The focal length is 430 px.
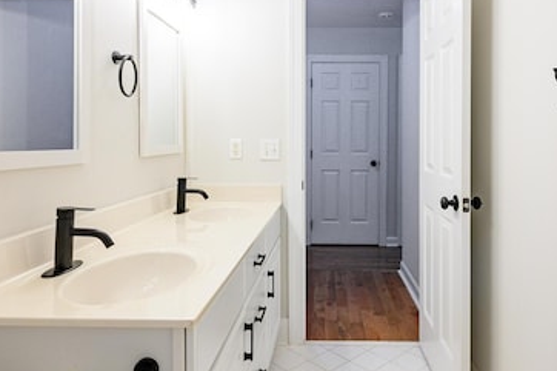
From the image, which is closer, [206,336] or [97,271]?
[206,336]

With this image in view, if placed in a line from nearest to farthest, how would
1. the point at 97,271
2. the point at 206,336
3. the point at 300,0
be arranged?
the point at 206,336 < the point at 97,271 < the point at 300,0

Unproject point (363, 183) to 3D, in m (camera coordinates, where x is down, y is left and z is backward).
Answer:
(-0.03, -0.95, -4.60)

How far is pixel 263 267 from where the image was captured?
1.88 meters

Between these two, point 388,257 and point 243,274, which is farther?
point 388,257

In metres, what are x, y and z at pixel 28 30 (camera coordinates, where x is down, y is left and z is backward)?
(-0.43, 0.66, -1.23)

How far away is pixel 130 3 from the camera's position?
1.79 m

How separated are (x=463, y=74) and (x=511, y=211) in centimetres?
55

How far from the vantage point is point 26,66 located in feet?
4.07

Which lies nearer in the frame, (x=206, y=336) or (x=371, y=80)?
(x=206, y=336)

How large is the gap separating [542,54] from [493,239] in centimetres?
76

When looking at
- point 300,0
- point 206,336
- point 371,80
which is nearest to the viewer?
point 206,336

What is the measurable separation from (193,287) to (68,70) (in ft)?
2.65

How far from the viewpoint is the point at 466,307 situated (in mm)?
1644

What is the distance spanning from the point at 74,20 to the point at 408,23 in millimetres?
2763

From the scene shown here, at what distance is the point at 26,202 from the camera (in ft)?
4.22

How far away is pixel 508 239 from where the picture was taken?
1487 mm

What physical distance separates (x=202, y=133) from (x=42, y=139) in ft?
3.89

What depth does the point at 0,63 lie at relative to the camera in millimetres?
1143

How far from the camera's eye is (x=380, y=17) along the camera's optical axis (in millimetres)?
3914

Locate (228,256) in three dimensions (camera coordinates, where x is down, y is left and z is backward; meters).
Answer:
(0.20, 0.14, -1.33)

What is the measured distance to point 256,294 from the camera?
5.55 ft

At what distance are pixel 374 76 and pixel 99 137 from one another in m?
3.46
